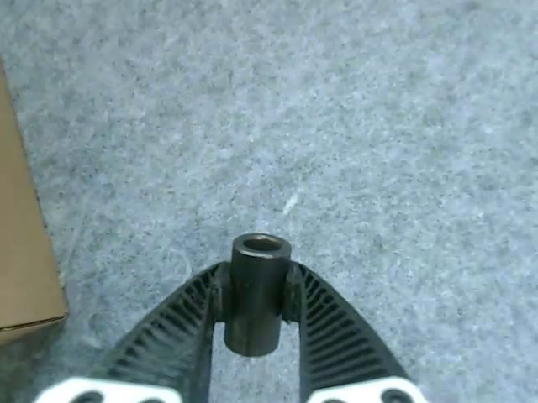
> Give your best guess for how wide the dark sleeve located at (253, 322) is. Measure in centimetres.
1.7 cm
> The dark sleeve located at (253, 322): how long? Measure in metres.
0.039 m
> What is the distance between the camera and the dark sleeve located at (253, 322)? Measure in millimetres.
117 mm
